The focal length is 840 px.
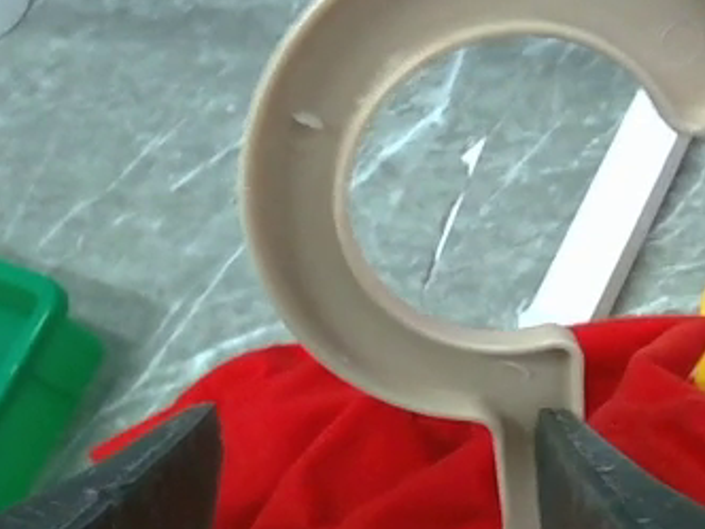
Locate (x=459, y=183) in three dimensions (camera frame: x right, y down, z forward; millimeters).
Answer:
(59, -43, 456)

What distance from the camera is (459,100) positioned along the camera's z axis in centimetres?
48.5

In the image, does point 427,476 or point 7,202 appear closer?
point 427,476

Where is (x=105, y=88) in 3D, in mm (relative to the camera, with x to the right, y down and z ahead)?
(-177, -126, 620)

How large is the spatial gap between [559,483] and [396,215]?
0.343m

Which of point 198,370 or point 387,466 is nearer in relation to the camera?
point 387,466

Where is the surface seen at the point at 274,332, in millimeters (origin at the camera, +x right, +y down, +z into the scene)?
(-42, 37, 456)

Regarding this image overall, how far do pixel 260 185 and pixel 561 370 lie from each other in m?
0.059

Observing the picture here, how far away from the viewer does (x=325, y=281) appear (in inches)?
5.32

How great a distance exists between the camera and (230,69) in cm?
57.7

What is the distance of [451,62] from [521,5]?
0.388 m

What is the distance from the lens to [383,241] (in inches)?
18.02

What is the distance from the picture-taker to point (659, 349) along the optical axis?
24.0 cm

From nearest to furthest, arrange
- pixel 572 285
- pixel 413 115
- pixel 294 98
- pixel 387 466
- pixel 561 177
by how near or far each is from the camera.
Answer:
pixel 294 98 → pixel 387 466 → pixel 572 285 → pixel 561 177 → pixel 413 115

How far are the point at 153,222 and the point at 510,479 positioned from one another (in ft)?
1.372

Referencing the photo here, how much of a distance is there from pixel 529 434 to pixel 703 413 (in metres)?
0.087

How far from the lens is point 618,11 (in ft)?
0.402

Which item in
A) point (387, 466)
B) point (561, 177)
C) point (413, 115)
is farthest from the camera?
point (413, 115)

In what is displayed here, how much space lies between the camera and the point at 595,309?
0.368 m

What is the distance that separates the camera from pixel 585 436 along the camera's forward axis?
4.89 inches

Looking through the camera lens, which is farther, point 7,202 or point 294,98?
point 7,202

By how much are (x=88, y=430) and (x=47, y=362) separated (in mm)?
47

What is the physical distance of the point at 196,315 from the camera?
48.3 centimetres
